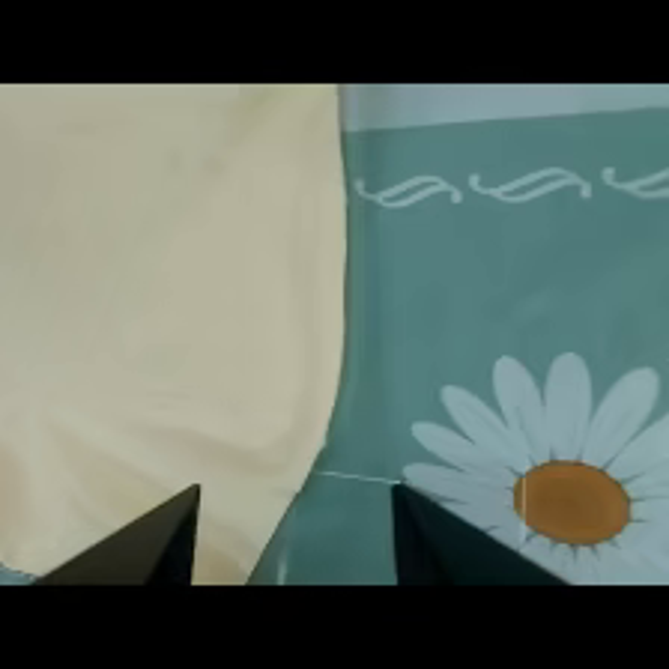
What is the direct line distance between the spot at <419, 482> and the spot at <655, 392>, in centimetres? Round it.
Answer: 10
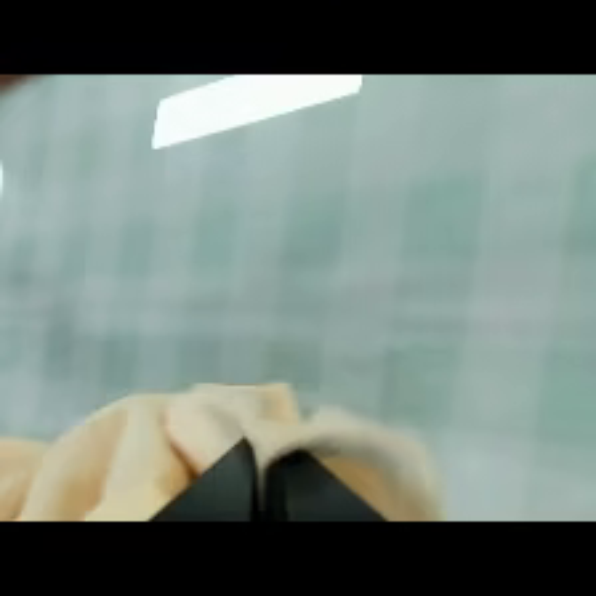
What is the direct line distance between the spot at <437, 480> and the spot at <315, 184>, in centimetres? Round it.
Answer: 16
